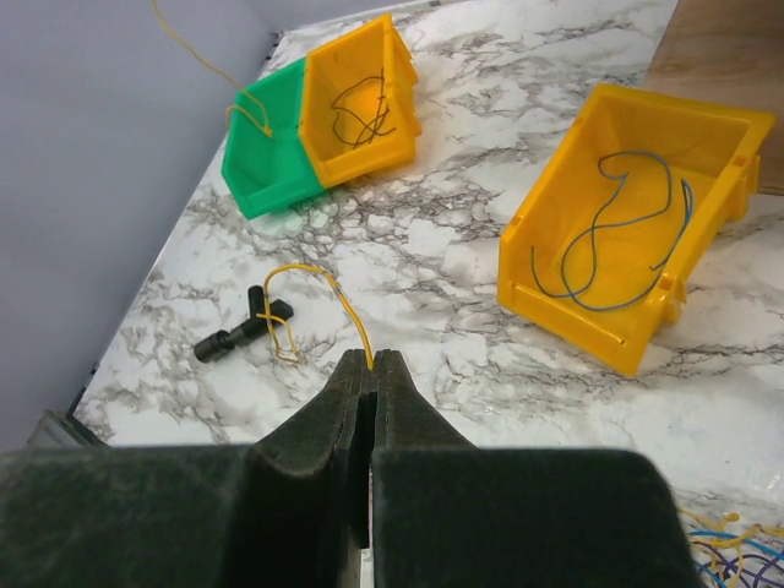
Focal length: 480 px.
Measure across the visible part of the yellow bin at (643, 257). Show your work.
Real size ≈ 18.3 cm
Opposite edges: (554, 333), (700, 102)
Size in pixels = sqrt((700 - 554)^2 + (333 - 102)^2) = 273 px
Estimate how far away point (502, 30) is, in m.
0.570
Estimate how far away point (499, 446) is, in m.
0.378
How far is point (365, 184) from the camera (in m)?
0.575
